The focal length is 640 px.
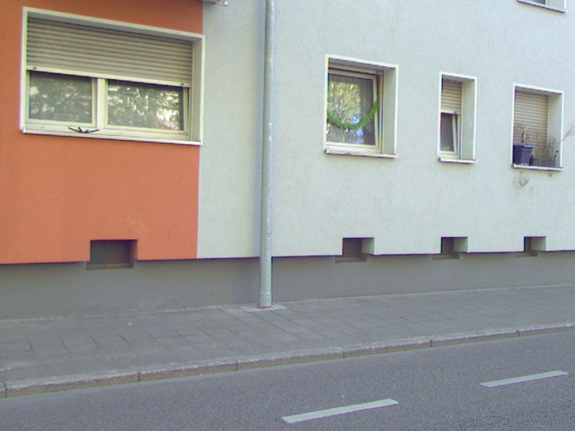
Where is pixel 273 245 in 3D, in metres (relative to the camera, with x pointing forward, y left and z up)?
(8.84, 0.20, -0.39)

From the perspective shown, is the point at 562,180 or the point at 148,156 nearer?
the point at 148,156

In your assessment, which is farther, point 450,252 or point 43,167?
point 450,252

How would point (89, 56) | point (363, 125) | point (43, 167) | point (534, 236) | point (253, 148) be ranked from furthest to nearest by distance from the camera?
point (534, 236)
point (363, 125)
point (253, 148)
point (89, 56)
point (43, 167)

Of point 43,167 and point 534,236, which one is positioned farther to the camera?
point 534,236

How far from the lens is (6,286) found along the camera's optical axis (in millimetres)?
7388

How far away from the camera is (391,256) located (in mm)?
10037

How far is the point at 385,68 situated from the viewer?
9.82 metres

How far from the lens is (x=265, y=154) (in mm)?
8448

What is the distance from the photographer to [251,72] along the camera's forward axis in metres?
8.56

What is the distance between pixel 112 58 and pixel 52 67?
27.9 inches

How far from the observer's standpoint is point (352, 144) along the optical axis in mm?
9803

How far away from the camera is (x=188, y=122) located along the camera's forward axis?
8500 millimetres

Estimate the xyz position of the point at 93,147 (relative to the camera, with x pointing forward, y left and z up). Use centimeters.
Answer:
(762, 230, 79)

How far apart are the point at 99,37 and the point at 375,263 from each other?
5.05 metres

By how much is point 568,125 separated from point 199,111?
7.12 meters

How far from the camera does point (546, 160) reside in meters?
11.3

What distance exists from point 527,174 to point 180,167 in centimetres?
636

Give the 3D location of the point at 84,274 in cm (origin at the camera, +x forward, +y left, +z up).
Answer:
(780, 246, -68)

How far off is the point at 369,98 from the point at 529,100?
3.49 m

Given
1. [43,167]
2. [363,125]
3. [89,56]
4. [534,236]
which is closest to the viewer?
[43,167]

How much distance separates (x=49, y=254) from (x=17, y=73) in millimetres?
1991

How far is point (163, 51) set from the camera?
27.2ft
